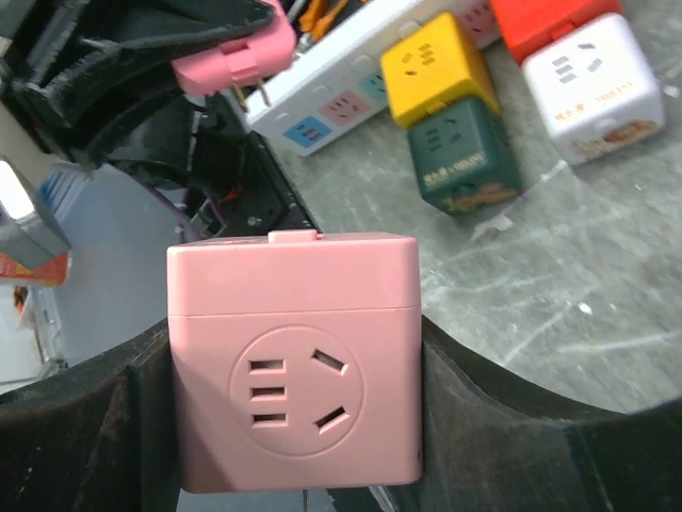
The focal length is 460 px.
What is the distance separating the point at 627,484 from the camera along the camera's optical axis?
0.043 metres

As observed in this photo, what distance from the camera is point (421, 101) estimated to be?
12.37 inches

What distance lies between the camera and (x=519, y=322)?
0.328m

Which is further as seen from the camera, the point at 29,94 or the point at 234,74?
the point at 234,74

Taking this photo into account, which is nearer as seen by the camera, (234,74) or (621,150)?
(234,74)

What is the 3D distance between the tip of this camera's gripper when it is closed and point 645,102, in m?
0.226

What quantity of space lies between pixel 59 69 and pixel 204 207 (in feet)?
1.129

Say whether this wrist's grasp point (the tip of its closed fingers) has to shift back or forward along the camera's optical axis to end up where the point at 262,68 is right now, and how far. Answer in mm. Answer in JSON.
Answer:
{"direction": "forward", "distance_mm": 91}

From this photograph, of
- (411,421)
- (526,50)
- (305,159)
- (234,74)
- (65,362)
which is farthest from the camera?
(65,362)

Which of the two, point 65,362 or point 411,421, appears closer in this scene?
point 411,421

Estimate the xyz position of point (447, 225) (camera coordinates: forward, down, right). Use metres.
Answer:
(0.367, -0.024, 0.083)

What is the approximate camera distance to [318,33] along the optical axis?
1.425 feet

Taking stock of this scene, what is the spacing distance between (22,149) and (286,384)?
0.190 m

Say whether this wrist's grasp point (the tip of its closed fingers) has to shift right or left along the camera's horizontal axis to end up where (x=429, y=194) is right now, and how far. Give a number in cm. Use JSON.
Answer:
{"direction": "right", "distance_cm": 7.2}

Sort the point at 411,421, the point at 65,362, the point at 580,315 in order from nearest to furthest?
the point at 411,421
the point at 580,315
the point at 65,362

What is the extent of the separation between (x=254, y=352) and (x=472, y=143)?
24.1 cm

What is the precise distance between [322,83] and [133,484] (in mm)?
334

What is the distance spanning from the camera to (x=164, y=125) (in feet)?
1.325

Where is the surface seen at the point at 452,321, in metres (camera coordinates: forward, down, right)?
(0.356, 0.050, 0.084)

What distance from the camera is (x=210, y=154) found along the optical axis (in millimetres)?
464

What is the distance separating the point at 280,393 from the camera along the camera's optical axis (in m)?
0.103

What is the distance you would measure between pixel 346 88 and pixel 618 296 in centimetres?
24.6

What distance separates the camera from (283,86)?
14.77 inches

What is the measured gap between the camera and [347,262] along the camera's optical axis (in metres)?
0.100

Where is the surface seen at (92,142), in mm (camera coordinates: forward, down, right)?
(228, -58, -127)

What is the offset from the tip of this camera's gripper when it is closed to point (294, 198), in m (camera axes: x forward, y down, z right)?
(0.317, -0.076, -0.035)

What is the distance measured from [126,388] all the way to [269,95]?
1.124 feet
